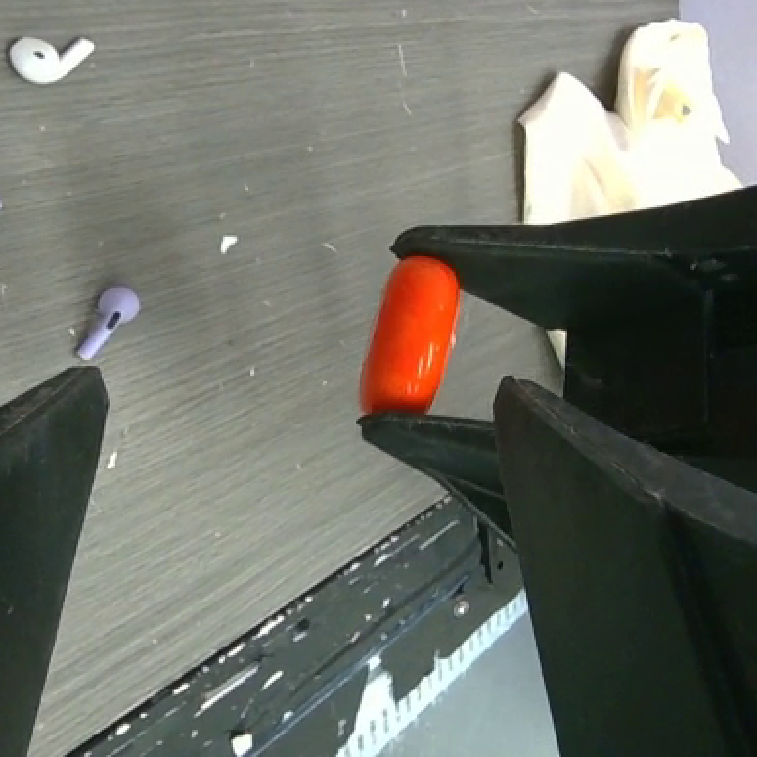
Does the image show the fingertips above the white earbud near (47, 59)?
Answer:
no
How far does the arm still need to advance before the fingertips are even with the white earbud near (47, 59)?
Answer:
~15.7 cm
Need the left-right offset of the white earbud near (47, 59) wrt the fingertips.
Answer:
left: 9.1 cm
